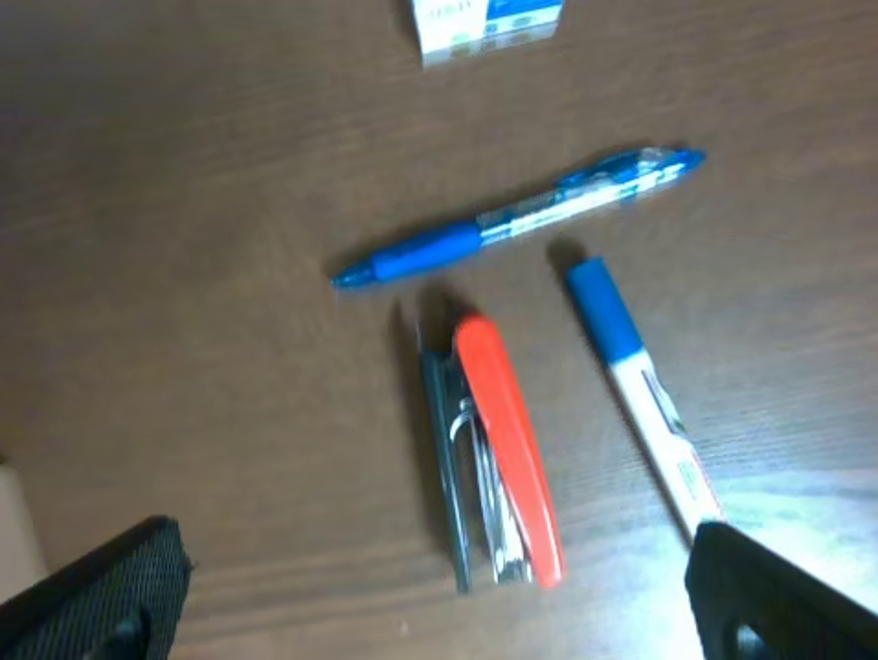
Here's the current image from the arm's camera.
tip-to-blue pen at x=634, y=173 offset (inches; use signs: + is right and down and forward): (+2.8, -1.3, +5.9)
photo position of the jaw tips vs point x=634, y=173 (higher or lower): lower
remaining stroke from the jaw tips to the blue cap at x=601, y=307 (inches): 5.1
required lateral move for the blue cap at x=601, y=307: right
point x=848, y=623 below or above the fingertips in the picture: below
